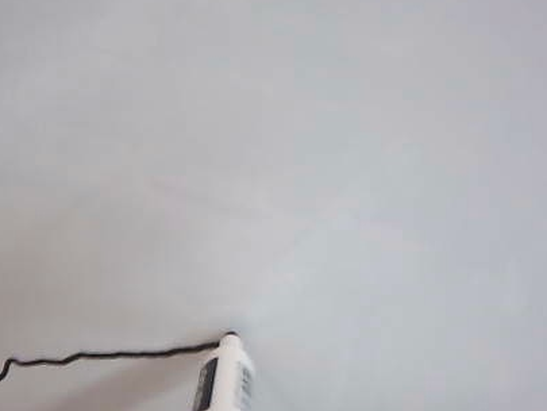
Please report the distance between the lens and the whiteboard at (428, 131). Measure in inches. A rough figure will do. 6 in
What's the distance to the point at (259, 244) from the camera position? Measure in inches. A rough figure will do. 7 in
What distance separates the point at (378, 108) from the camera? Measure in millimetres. 162 mm
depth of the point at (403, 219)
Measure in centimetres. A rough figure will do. 17 cm
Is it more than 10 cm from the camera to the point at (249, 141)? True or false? True
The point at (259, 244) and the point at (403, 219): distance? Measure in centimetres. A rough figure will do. 4 cm
